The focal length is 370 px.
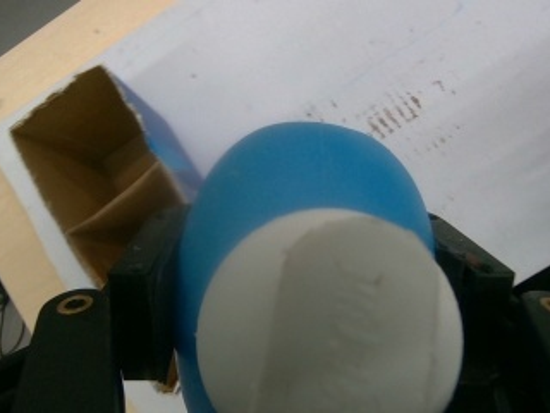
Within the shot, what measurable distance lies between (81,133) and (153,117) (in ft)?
0.243

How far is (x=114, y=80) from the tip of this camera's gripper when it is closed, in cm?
25.4

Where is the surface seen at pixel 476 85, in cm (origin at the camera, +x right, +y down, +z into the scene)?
(23.4, -14.1, 44.5)

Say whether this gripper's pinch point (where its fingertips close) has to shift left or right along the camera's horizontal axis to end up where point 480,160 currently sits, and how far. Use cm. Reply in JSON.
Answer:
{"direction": "right", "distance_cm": 23.4}

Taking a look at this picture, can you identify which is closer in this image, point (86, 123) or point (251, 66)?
point (86, 123)

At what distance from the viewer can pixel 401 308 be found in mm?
56

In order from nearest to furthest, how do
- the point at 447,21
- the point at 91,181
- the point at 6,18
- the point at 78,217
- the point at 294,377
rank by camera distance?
1. the point at 294,377
2. the point at 78,217
3. the point at 91,181
4. the point at 447,21
5. the point at 6,18

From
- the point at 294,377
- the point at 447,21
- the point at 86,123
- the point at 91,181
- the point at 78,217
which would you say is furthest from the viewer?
the point at 447,21

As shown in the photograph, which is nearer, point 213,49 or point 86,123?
point 86,123

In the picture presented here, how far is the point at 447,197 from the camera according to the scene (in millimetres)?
445

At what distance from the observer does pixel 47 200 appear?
29.1 centimetres

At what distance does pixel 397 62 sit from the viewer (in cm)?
44.8

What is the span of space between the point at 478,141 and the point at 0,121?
1.983 feet

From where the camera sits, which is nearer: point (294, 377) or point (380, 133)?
point (294, 377)

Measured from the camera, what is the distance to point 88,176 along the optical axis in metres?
0.392

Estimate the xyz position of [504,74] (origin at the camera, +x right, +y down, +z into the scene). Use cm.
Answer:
(26.5, -15.3, 44.5)

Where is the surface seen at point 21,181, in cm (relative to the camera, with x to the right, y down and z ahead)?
(-33.2, -3.3, 46.8)

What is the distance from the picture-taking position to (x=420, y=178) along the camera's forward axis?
1.463ft

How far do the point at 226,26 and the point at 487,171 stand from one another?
0.355 metres

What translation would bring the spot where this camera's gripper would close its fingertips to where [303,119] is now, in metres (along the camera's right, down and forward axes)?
(0.030, -0.112, 0.337)

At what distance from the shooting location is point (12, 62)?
478mm

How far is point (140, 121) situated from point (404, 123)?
303 mm

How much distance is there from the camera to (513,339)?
2.75 inches

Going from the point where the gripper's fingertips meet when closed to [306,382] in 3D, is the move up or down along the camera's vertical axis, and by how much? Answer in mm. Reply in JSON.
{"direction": "down", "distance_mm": 18}

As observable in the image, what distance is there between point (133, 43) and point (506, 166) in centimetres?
47.3

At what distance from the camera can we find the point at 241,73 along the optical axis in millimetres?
454
